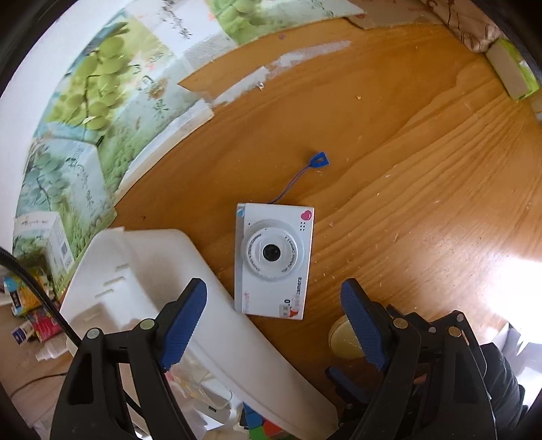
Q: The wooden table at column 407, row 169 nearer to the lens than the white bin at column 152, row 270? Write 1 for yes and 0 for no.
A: 0
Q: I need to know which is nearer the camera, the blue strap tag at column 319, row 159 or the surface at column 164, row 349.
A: the surface at column 164, row 349
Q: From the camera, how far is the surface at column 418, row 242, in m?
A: 0.151 meters
